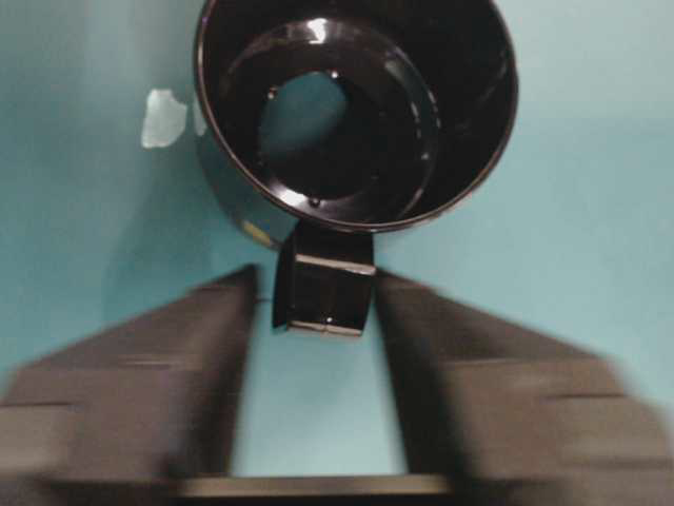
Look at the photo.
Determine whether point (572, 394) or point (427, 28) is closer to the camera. Point (572, 394).
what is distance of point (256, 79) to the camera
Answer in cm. 19.5 cm.
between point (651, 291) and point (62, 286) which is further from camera Point (651, 291).
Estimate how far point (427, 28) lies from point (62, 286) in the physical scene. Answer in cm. 12.3 cm.
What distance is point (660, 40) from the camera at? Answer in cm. 23.6 cm.
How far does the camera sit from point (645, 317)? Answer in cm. 21.6 cm.
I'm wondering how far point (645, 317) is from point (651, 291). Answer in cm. 0.9 cm.
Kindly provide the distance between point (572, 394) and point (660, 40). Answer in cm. 20.1 cm.
